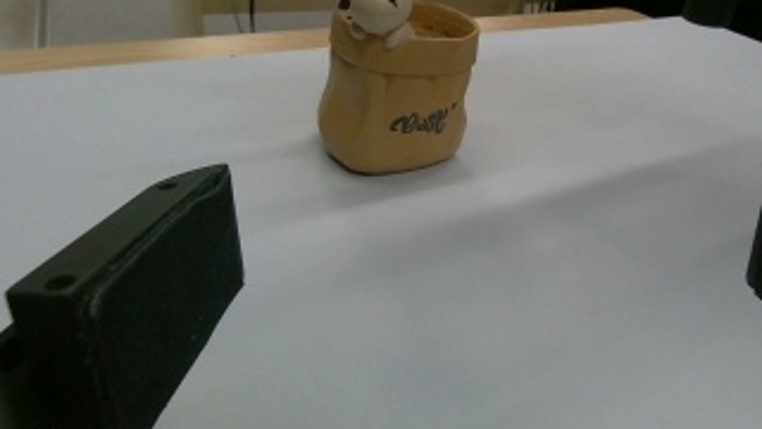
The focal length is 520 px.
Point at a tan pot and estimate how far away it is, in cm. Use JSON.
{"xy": [394, 96], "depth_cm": 25.8}
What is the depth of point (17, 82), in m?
0.318
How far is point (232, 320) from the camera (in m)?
0.192
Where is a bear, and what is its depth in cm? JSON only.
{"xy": [375, 5], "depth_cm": 22.8}
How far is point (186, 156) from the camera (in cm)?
27.7
